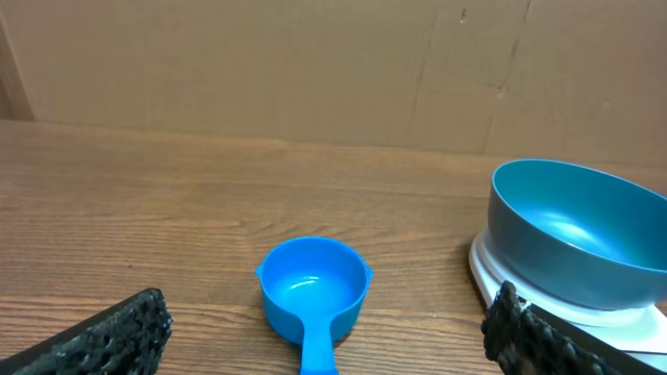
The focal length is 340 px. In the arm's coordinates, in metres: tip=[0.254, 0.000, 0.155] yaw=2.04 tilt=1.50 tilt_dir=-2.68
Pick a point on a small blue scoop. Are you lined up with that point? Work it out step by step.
Small blue scoop: at (312, 289)
Going straight down, the gripper lands: below the picture
Offset right in the picture ≈ -0.003 m
Offset up in the picture ≈ 0.157 m
Picture right, in the arm's axes = (cos(yaw), sin(yaw)) = (cos(2.04), sin(2.04)) = (-0.452, 0.892)
Picture up, in the arm's axes = (-sin(yaw), cos(yaw)) = (-0.892, -0.452)
Move = offset right × picture right + offset up × picture up = -0.003 × (-0.452, 0.892) + 0.157 × (-0.892, -0.452) = (-0.139, -0.074) m
New position = tip + move = (0.254, 0.000) + (-0.139, -0.074) = (0.115, -0.074) m
Length of the move = √((-0.139)² + (-0.074)²) = 0.157 m
Lined up (within 0.02 m)? 0.157 ≥ 0.02, so no
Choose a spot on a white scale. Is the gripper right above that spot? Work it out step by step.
White scale: at (482, 273)
Going straight down, the gripper lands: below the picture
Offset right in the picture ≈ 0.158 m
Offset up in the picture ≈ 0.174 m
Picture right, in the arm's axes = (cos(yaw), sin(yaw)) = (cos(2.04), sin(2.04)) = (-0.452, 0.892)
Picture up, in the arm's axes = (-sin(yaw), cos(yaw)) = (-0.892, -0.452)
Move = offset right × picture right + offset up × picture up = 0.158 × (-0.452, 0.892) + 0.174 × (-0.892, -0.452) = (-0.227, 0.062) m
New position = tip + move = (0.254, 0.000) + (-0.227, 0.062) = (0.027, 0.062) m
Length of the move = √((-0.227)² + 0.062²) = 0.235 m
Lined up (within 0.02 m)? 0.235 ≥ 0.02, so no
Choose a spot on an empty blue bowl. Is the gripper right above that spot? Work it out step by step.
Empty blue bowl: at (573, 231)
Going straight down, the gripper lands: below the picture
Offset right in the picture ≈ 0.270 m
Offset up in the picture ≈ 0.222 m
Picture right, in the arm's axes = (cos(yaw), sin(yaw)) = (cos(2.04), sin(2.04)) = (-0.452, 0.892)
Picture up, in the arm's axes = (-sin(yaw), cos(yaw)) = (-0.892, -0.452)
Move = offset right × picture right + offset up × picture up = 0.270 × (-0.452, 0.892) + 0.222 × (-0.892, -0.452) = (-0.320, 0.140) m
New position = tip + move = (0.254, 0.000) + (-0.320, 0.140) = (-0.066, 0.140) m
Length of the move = √((-0.320)² + 0.140²) = 0.349 m
Lined up (within 0.02 m)? 0.349 ≥ 0.02, so no
